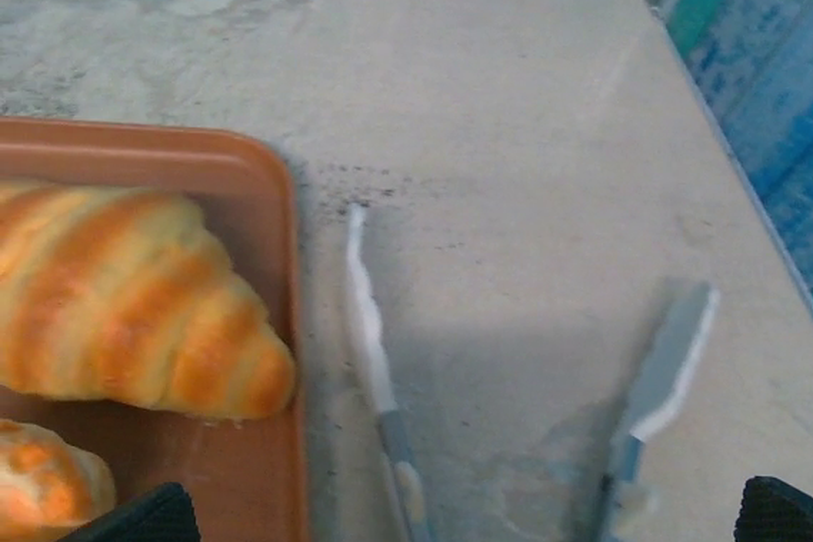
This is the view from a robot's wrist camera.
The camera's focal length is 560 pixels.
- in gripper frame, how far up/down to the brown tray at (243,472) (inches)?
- down 2.4in
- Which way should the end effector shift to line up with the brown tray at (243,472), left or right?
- left
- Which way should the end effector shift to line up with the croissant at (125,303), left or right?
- left
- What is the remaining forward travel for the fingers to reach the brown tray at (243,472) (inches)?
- around 2.9in
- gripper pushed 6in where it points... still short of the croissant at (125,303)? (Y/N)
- N
